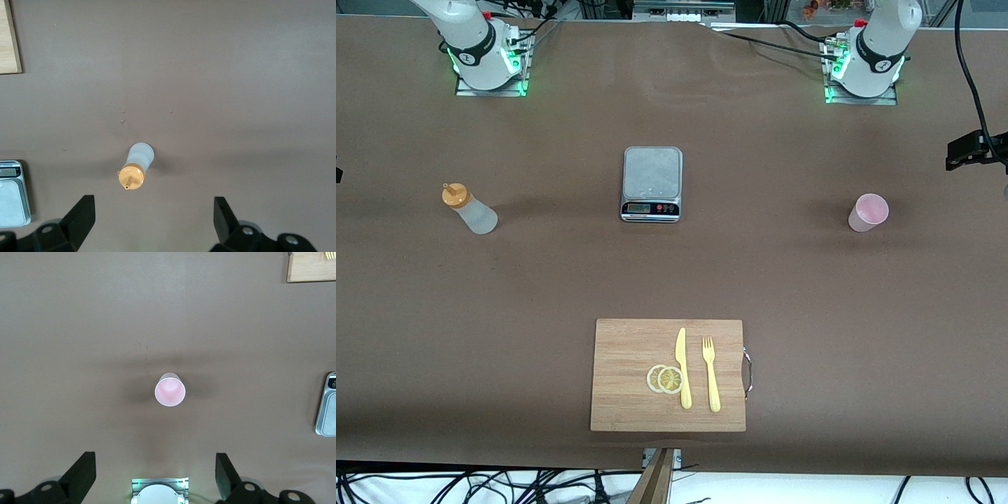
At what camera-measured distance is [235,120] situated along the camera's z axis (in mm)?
561

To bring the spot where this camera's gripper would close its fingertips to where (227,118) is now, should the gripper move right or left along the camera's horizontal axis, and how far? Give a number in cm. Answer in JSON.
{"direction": "right", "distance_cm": 17.3}

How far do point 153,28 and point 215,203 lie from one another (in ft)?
1.60

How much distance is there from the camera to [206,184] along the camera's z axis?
59.8 centimetres

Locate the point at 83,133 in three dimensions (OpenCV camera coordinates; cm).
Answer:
(-24.2, 1.9, 57.2)

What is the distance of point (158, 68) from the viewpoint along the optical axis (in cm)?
53.7

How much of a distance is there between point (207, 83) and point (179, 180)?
0.29m

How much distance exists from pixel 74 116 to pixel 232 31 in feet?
1.57

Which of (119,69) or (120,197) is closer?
(119,69)

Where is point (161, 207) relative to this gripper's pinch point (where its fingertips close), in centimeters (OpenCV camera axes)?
(-1.2, 18.4, 45.0)

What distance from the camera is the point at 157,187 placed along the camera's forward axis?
23.67 inches

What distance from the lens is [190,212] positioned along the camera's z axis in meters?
0.62

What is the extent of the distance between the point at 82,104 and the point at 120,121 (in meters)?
0.11

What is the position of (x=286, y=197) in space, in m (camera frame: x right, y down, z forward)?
(0.351, 0.211, 0.604)

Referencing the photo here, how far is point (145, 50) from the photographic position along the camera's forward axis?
0.53 m

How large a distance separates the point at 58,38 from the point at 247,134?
1.865ft

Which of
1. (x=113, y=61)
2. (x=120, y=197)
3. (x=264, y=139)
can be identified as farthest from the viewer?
(x=120, y=197)

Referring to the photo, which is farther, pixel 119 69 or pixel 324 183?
pixel 324 183

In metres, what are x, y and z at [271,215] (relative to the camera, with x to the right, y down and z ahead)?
(0.313, 0.271, 0.616)

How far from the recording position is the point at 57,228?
0.11 m

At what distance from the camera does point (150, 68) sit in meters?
0.54

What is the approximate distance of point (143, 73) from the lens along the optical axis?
0.54m

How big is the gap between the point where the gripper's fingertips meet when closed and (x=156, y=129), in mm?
409

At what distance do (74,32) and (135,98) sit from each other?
9.07 inches

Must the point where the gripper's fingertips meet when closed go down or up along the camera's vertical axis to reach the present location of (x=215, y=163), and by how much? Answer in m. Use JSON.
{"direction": "down", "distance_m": 0.046}

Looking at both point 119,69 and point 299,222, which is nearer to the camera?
point 119,69

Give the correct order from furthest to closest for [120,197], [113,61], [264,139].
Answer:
[120,197]
[264,139]
[113,61]
